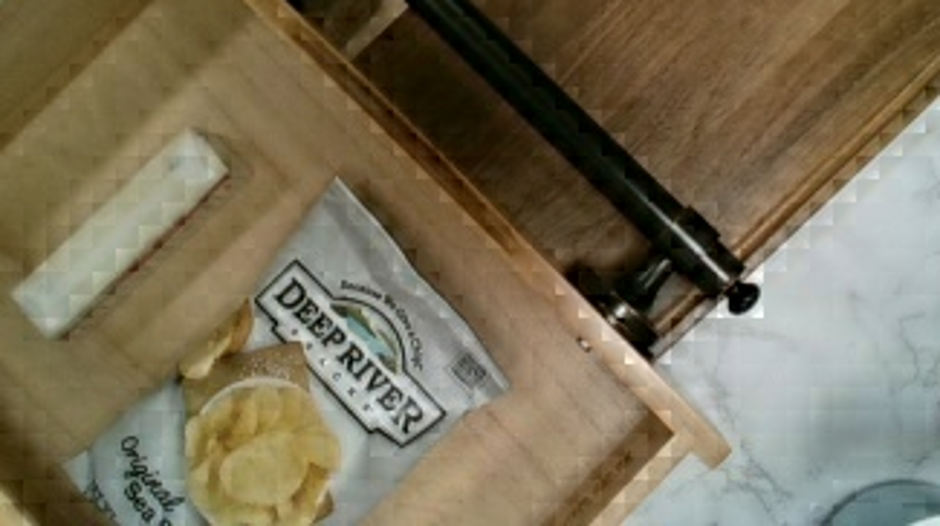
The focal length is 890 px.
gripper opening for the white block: 0.028 m
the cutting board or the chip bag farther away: The cutting board
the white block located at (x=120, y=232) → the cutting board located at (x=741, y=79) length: 0.310 m
